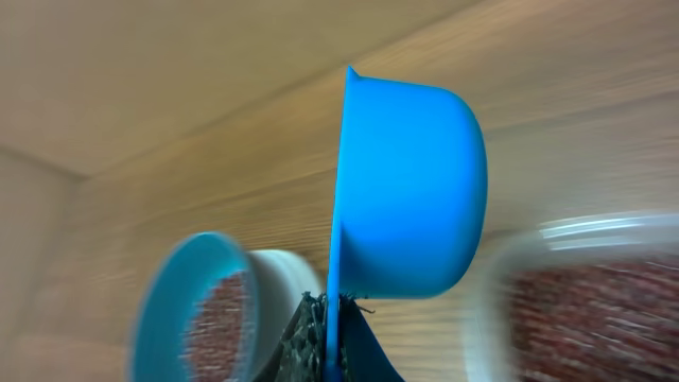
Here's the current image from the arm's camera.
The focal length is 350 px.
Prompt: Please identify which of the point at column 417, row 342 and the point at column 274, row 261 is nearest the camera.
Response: The point at column 417, row 342.

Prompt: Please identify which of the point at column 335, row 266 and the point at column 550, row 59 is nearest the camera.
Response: The point at column 335, row 266.

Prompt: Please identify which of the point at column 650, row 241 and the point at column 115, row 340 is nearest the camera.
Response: The point at column 650, row 241.

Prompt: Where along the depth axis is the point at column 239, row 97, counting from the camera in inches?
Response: 21.5 inches.

